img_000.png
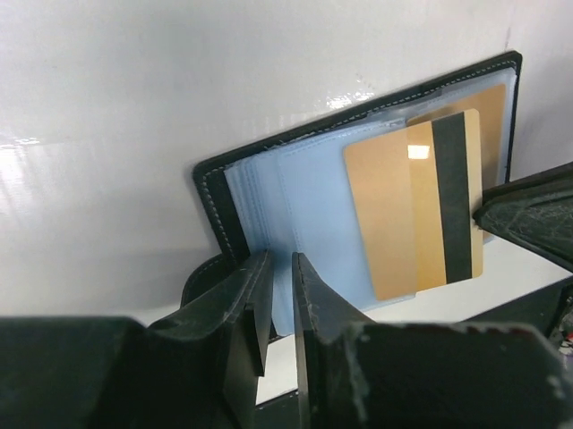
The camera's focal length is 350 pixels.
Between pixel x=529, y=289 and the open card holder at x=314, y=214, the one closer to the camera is the open card holder at x=314, y=214.
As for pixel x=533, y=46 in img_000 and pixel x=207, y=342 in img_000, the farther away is pixel x=533, y=46 in img_000.
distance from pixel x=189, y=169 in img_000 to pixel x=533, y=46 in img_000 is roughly 16.8 centimeters
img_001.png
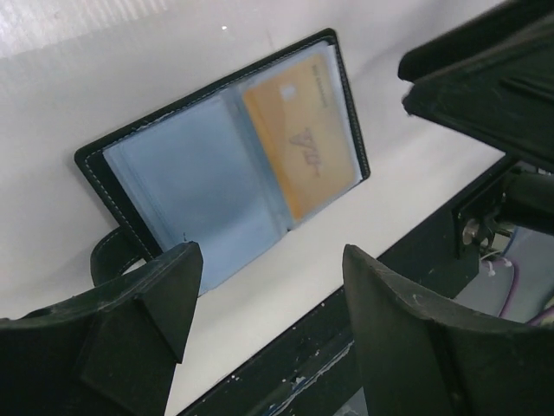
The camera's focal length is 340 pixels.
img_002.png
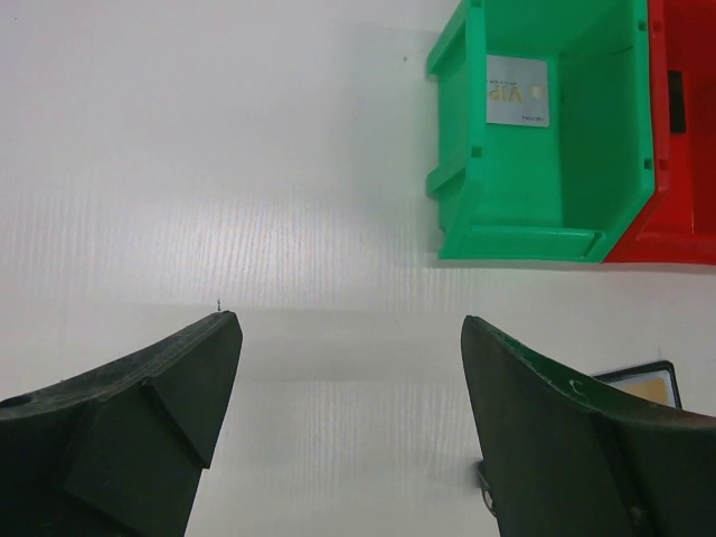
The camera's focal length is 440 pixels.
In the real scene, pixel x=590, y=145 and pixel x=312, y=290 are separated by 21.9 centimeters, point to point.
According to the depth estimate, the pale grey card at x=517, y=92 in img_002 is 33.3 centimeters from the camera.
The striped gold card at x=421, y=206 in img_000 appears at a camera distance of 15.5 centimeters.
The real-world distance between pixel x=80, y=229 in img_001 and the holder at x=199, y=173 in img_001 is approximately 6.2 centimeters.
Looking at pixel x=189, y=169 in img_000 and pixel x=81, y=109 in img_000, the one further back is pixel x=189, y=169 in img_000.
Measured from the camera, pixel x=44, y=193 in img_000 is 11.1 centimeters away.
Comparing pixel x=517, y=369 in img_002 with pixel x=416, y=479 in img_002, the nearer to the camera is pixel x=517, y=369 in img_002.
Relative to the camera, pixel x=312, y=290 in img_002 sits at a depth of 30.0 centimeters.
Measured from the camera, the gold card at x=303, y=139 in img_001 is 20.4 centimeters away.
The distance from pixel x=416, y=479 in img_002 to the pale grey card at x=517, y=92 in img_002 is 29.5 centimeters.
